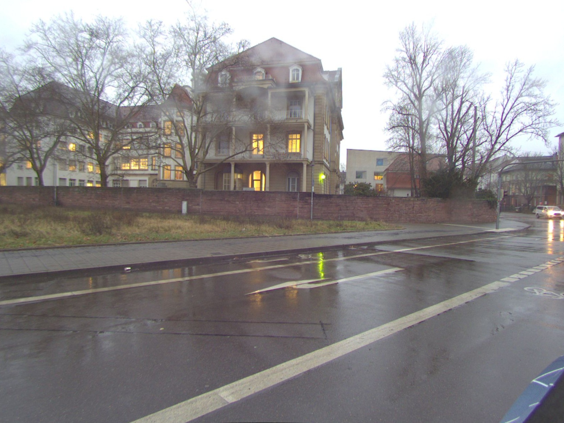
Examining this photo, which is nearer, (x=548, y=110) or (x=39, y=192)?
(x=548, y=110)

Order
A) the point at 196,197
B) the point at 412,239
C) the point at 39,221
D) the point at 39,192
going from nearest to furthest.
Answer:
1. the point at 39,221
2. the point at 412,239
3. the point at 196,197
4. the point at 39,192

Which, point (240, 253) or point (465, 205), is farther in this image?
point (465, 205)

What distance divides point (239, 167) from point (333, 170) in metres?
16.0

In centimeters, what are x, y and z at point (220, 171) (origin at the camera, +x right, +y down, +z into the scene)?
(-821, -514, 4608)

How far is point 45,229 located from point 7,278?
5.23 m

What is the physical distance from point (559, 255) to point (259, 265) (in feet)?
34.3

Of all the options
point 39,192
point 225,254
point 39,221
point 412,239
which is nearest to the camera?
point 225,254

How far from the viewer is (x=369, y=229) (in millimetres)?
20158

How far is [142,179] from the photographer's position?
7379 cm

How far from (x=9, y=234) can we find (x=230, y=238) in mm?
7039

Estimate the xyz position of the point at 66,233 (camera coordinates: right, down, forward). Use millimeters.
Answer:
(-7186, 695, 11311)

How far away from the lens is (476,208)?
36.1m

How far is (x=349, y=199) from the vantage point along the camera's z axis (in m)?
30.9

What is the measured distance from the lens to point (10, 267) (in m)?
7.13

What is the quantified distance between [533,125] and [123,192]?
3953cm

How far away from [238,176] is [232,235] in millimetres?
29616

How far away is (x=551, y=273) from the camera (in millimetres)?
8960

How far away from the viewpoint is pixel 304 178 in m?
40.4

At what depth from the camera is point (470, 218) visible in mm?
35517

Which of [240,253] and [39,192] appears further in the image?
[39,192]

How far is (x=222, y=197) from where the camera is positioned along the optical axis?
3197 centimetres

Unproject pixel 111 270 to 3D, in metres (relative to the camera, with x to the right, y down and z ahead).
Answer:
(-3.90, 1.30, 7.80)
